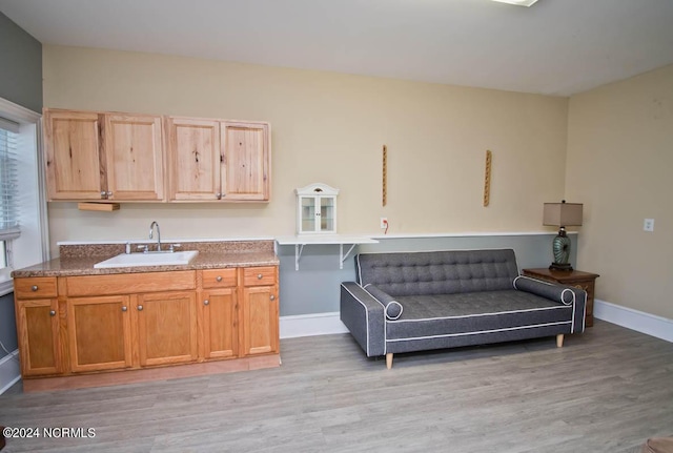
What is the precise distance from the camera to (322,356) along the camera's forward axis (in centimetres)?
296

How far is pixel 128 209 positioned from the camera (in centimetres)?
300

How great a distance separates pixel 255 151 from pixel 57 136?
4.87 feet

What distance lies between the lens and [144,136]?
271 cm

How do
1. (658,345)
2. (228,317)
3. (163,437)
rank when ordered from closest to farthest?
1. (163,437)
2. (228,317)
3. (658,345)

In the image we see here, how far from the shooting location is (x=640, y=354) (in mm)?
3002

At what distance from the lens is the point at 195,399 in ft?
7.61

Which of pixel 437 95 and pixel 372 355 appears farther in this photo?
pixel 437 95

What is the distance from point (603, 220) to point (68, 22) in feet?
18.1

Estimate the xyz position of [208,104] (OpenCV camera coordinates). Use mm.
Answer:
(-1200, -1146, 3125)

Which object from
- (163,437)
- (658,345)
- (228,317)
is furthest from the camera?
(658,345)

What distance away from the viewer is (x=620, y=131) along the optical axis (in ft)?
12.1

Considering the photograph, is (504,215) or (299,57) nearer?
(299,57)

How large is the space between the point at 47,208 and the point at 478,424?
146 inches

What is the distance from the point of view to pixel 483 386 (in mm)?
2500

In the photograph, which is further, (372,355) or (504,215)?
(504,215)

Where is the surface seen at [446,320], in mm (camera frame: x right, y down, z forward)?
(915, 779, 2771)

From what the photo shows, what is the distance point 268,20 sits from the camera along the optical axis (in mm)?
2453

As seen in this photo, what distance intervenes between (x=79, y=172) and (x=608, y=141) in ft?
17.4

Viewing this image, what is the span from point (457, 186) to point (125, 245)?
3449 millimetres

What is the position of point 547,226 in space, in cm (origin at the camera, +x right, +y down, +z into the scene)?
(269, 0, 424)

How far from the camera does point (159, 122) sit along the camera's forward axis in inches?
107

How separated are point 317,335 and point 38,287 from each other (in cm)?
228
